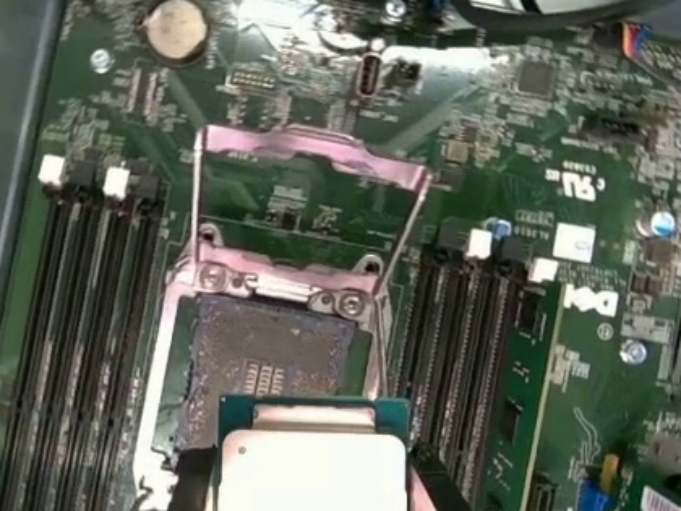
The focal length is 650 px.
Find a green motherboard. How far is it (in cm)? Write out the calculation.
Pixel: (581, 176)
Opposite edges: (20, 238), (674, 355)
Apparent span = sqrt((674 - 20)^2 + (355 - 238)^2) = 664 px
True span ≈ 22.4 cm
Depth = focal length * true span / apparent span = 650 * 22.4 / 664 = 21.9 cm
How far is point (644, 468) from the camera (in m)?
0.19
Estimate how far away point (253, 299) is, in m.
0.21
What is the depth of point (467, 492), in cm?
21.3
